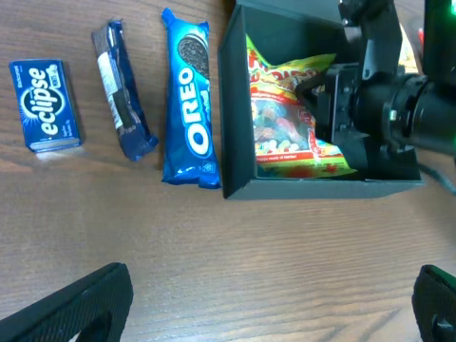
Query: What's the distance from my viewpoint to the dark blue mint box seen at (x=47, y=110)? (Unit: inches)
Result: About 10.1 in.
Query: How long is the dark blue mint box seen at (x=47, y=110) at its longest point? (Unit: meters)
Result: About 0.079 m, I think.
